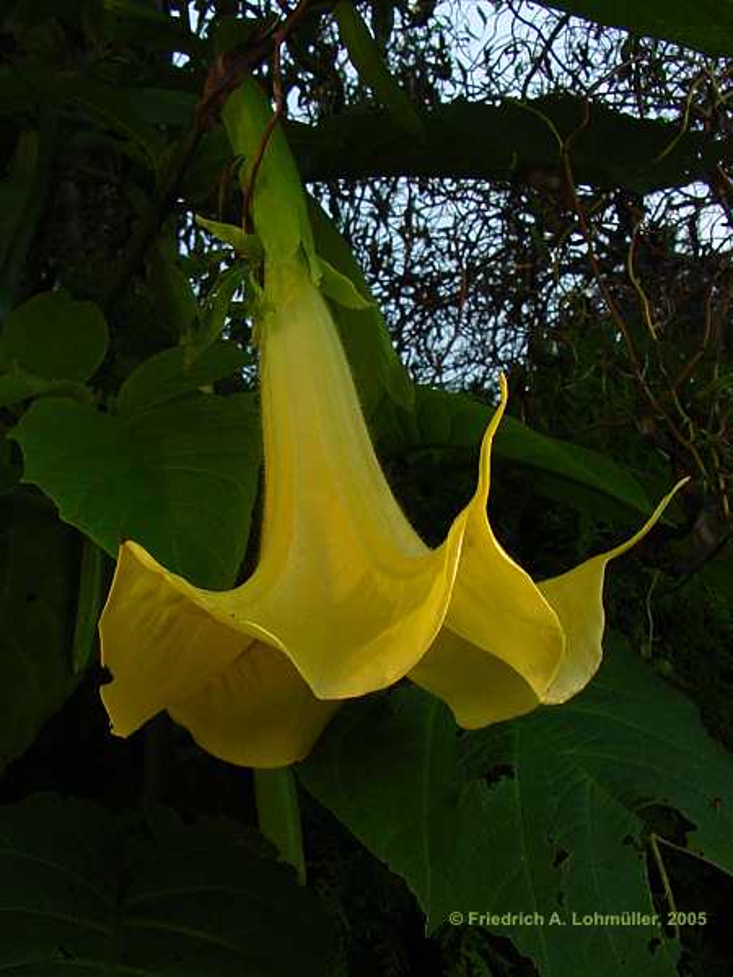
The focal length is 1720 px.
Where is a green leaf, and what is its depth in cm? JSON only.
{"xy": [152, 476], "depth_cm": 81.3}
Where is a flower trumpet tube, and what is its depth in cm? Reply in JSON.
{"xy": [334, 556], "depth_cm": 69.5}
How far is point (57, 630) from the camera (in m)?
0.975
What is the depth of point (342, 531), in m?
0.702
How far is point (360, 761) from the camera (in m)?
0.869
